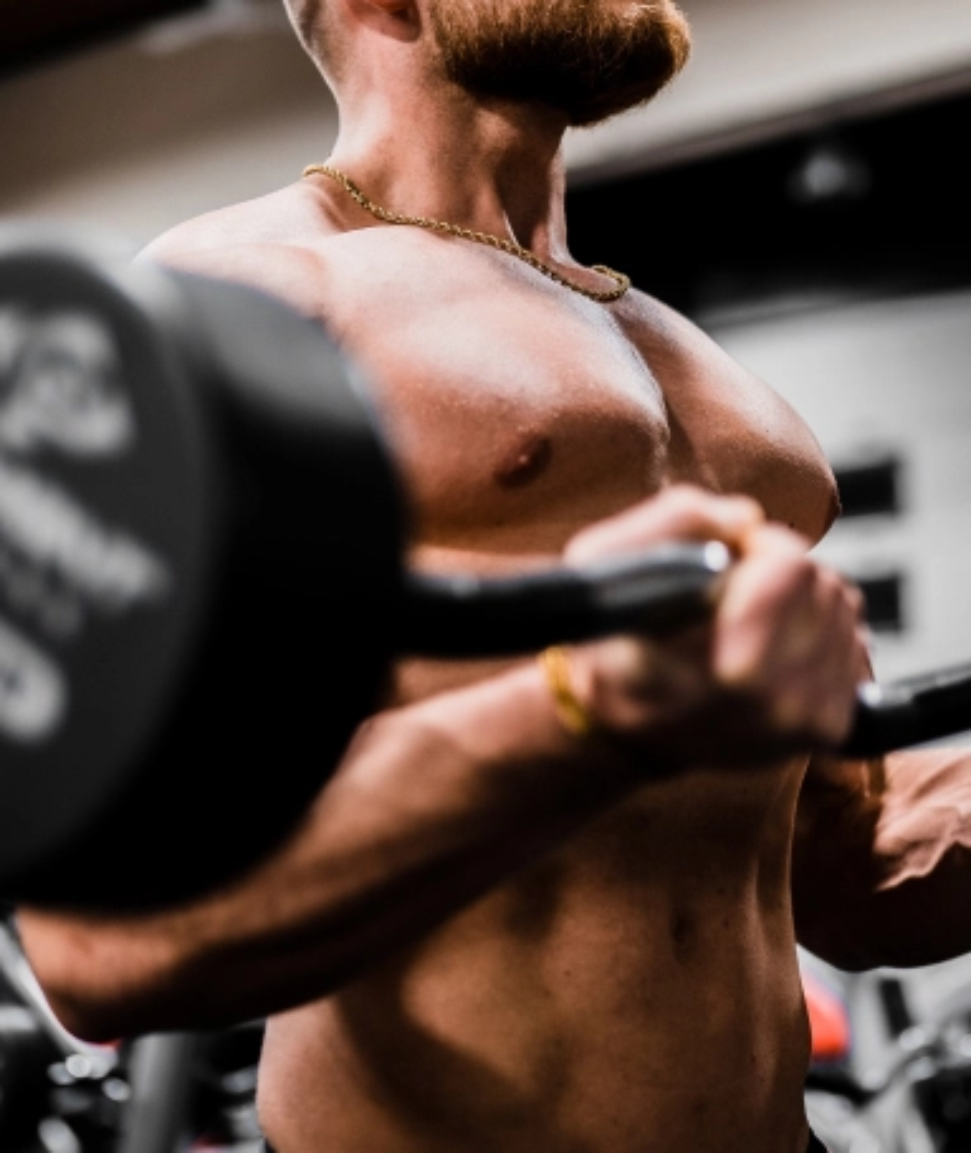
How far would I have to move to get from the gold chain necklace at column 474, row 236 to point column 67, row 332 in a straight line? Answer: 49.0cm.
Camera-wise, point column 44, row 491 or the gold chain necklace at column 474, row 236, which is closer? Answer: Point column 44, row 491.
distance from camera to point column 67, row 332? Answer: 77.0cm.
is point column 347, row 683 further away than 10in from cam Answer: Yes.
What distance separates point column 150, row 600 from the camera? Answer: 74.7cm.
